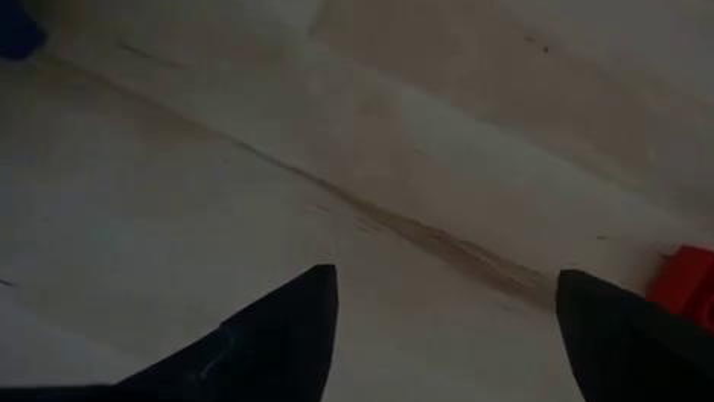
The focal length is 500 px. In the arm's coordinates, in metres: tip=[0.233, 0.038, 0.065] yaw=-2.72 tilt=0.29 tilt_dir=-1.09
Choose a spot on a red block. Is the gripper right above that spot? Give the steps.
Red block: pixel (704, 290)
Where the gripper would land: (438, 236)
Offset right in the picture ≈ 0.092 m
Offset up in the picture ≈ -0.016 m
Picture right, in the arm's axes = (cos(yaw), sin(yaw)) = (cos(-2.72), sin(-2.72)) = (-0.912, -0.409)
Picture up, in the arm's axes = (-sin(yaw), cos(yaw)) = (0.409, -0.912)
Move = offset right × picture right + offset up × picture up = 0.092 × (-0.912, -0.409) + (-0.016) × (0.409, -0.912) = (-0.090, -0.023) m
New position = tip + move = (0.233, 0.038) + (-0.090, -0.023) = (0.143, 0.015) m
Distance to move = √((-0.090)² + (-0.023)²) = 0.093 m
Lined up (within 0.02 m)? 0.093 ≥ 0.02, so no
